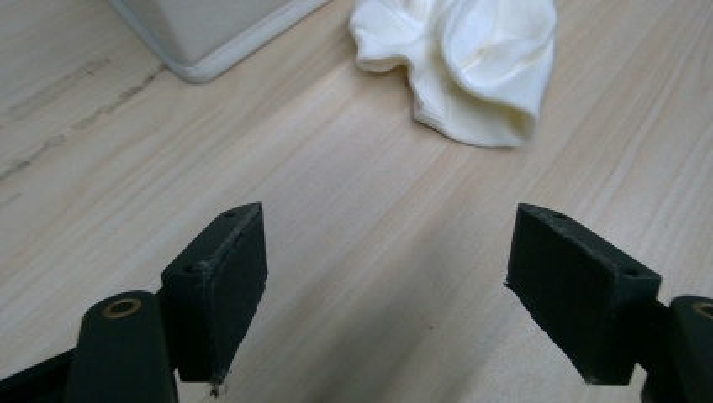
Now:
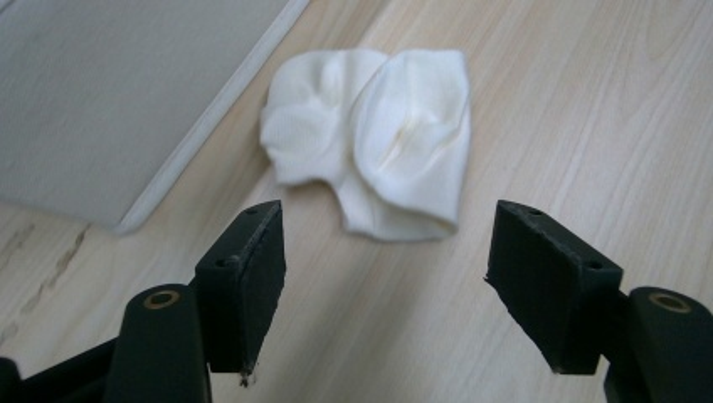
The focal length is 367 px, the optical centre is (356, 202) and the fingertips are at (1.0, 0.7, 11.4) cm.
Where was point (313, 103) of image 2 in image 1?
[402, 14]
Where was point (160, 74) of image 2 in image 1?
out of view
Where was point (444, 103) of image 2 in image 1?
[530, 29]
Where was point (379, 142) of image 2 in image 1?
[465, 46]
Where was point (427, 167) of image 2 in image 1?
[509, 76]
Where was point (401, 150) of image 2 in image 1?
[482, 61]
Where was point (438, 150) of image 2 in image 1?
[519, 65]
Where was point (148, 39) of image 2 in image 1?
out of view
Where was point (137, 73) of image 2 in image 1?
out of view
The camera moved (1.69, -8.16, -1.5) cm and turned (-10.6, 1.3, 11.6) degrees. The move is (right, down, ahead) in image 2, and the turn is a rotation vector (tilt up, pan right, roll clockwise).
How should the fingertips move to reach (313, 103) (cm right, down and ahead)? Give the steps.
Same point in image 1: (402, 14)
Lens distortion: small
Corrected for the turn = (402, 14) rotated by (10.6, -1.3, -11.6) degrees = (348, -87)
Shift in y = -87 - 103 = -190 px
Pixels from centre = -87 - 202 = -289 px
Depth = (focal length * move down - pixels from centre * move ahead) / shift = (367 * (-8.16) - (-289) * (-1.5)) / (-190) = (-2994.72 - 433.5) / (-190) = -3428.22 / (-190) = 18.0 cm
Right of the camera = (x - centre x) * depth / focal length = (313 - 356) * 18.0 / 367 = -2.1 cm
Down from the camera = (y - centre y) * depth / focal length = (103 - 202) * 18.0 / 367 = -4.9 cm
From the fingertips = (right, down, depth) - fingertips = (-2.1, -4.9, 18.0) - (1.0, 0.7, 11.4) = (-3.1, -5.6, 6.6) cm
Would the fingertips close on that exact spot? no
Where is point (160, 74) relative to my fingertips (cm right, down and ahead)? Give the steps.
Same point in image 1: out of view, so can't triangulate
Estimated depth ~ 13.6 cm
Right of the camera = (x - centre x) * depth / focal length = (160 - 356) * 13.6 / 367 = -7.3 cm
Down from the camera = (y - centre y) * depth / focal length = (74 - 202) * 13.6 / 367 = -4.7 cm
From the fingertips = (right, down, depth) - fingertips = (-7.3, -4.7, 13.6) - (1.0, 0.7, 11.4) = (-8.3, -5.4, 2.2) cm
Would the fingertips close on that exact spot? no
